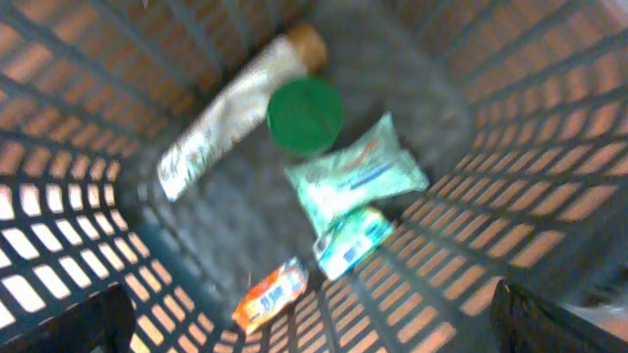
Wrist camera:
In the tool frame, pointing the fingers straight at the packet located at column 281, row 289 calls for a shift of 3 cm left and 17 cm down.
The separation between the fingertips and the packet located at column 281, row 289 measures 25 cm.
